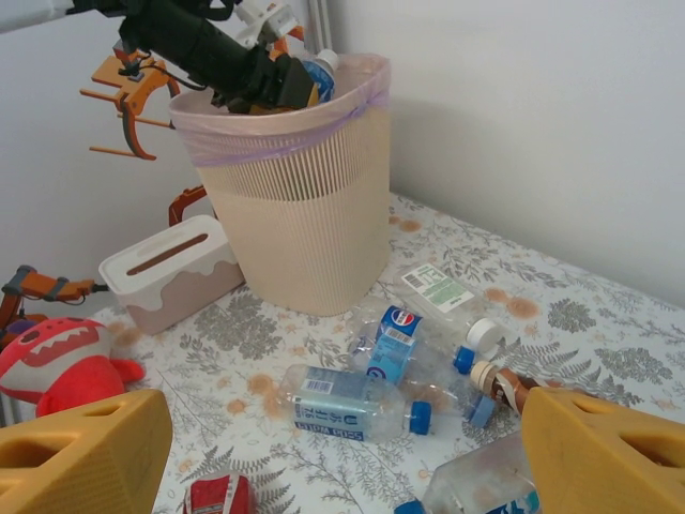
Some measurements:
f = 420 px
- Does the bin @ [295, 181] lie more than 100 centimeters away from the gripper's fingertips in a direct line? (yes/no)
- no
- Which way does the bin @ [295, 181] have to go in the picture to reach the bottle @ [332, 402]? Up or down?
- down
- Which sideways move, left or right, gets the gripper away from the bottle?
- right
